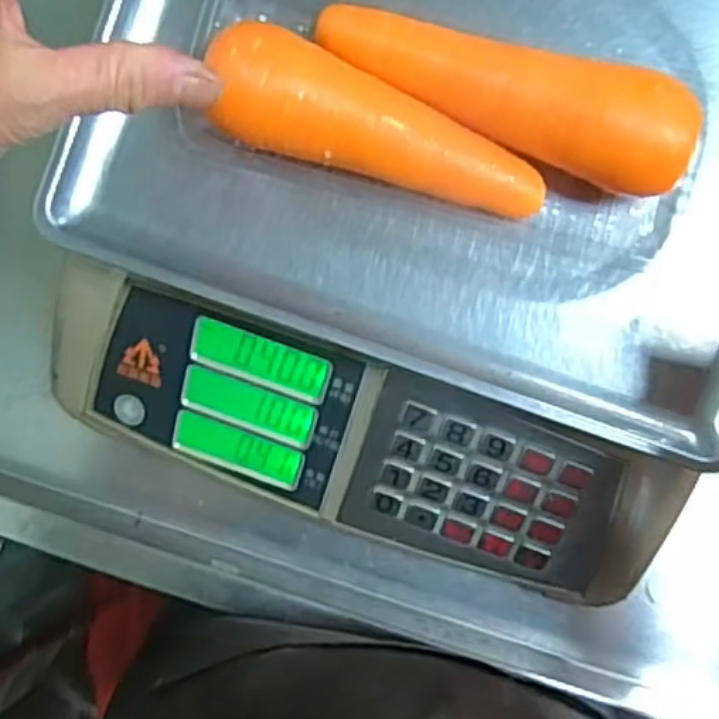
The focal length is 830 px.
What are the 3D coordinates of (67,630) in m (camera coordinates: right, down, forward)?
(-0.368, 0.344, 1.075)

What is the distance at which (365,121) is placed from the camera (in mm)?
347

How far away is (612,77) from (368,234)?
0.415 feet

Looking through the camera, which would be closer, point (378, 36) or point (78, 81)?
point (78, 81)

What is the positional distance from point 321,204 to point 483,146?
0.083 m

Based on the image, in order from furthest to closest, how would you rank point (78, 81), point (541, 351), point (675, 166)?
point (541, 351) → point (675, 166) → point (78, 81)

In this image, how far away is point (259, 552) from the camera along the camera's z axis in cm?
50.0

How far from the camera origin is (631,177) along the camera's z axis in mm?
335

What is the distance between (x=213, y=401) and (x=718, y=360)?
0.256 metres

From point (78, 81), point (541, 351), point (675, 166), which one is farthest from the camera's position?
point (541, 351)

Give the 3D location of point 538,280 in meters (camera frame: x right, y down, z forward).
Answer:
(0.084, -0.037, 0.382)

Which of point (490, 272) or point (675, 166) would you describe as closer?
point (675, 166)

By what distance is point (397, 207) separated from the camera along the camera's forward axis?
388 millimetres

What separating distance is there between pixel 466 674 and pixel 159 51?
29.2 centimetres

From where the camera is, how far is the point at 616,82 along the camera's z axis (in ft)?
1.083

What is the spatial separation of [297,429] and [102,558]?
0.136m

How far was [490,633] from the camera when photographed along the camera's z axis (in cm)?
48.1

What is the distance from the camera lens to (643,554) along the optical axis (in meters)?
0.436

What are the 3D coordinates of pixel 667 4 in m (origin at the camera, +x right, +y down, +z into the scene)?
(0.143, -0.164, 0.376)

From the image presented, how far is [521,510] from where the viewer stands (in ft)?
1.408

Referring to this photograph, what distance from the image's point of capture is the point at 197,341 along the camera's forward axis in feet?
1.419

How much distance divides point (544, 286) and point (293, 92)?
0.464ft

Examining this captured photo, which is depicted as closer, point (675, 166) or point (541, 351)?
point (675, 166)
